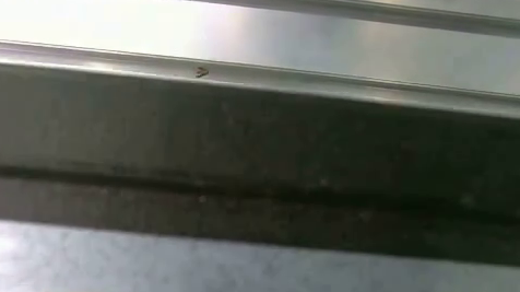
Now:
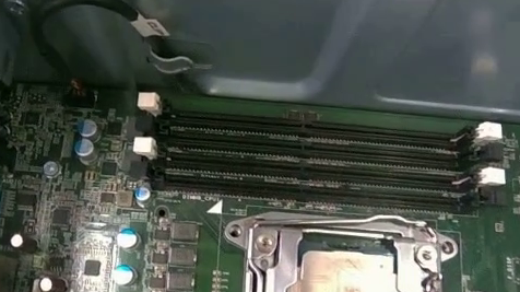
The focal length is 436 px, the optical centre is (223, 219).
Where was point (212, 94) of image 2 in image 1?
hidden
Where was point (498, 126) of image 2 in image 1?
hidden
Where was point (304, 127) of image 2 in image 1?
hidden
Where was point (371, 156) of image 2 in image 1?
out of view
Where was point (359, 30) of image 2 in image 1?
hidden
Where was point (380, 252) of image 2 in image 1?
out of view
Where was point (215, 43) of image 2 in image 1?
hidden
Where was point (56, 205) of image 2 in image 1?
out of view
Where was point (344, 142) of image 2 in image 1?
hidden
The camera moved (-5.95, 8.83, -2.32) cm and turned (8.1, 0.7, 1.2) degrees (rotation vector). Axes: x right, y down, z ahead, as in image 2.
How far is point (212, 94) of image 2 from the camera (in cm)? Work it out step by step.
Same point in image 1: hidden, so can't triangulate
Estimated depth ≈ 20.1 cm
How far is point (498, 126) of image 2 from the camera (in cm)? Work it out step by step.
Same point in image 1: hidden, so can't triangulate
Estimated depth ≈ 18.4 cm
